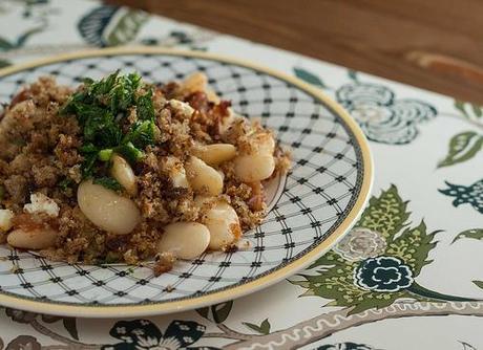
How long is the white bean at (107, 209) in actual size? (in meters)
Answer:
Approximately 0.029 m
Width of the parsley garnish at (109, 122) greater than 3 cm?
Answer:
Yes
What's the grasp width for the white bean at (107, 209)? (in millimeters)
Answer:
Approximately 16 mm
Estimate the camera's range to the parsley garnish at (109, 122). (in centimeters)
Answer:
Approximately 52.3 cm
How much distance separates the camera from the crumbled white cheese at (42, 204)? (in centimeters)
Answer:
Approximately 51.2 cm
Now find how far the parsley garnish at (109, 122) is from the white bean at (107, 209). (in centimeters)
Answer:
Approximately 4.1 cm
